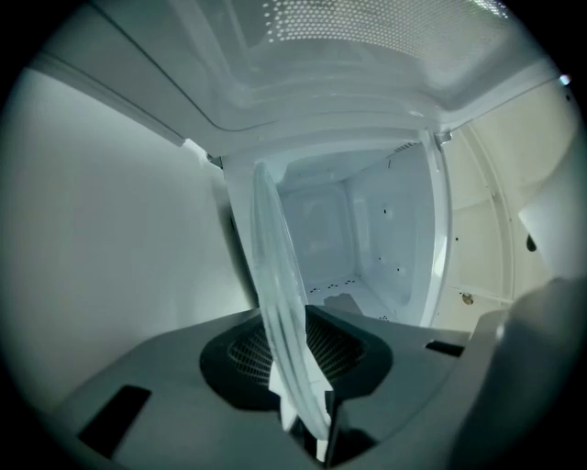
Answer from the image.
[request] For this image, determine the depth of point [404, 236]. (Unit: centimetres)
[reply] 18.4
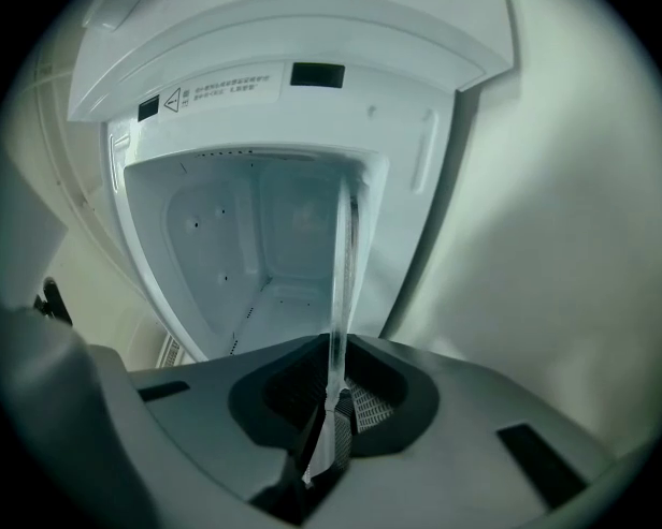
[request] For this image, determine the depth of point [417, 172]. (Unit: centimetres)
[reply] 6.7
